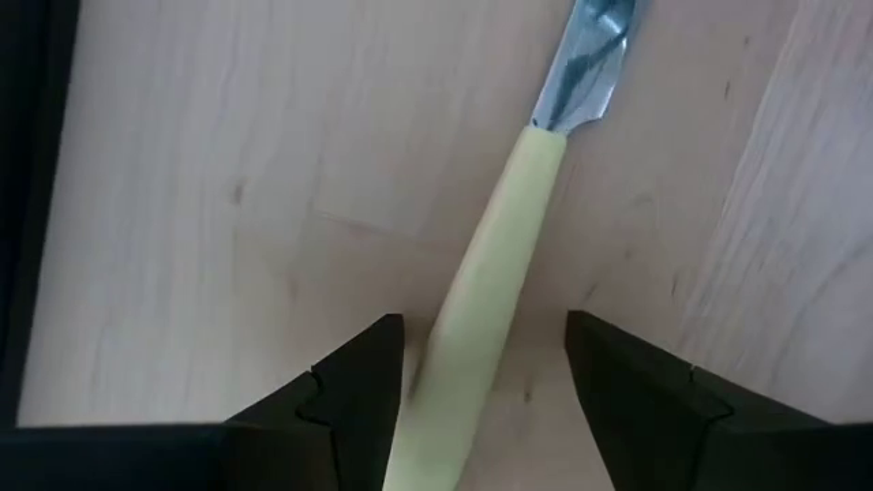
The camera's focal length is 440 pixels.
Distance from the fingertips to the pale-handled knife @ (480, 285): 0.01 m.
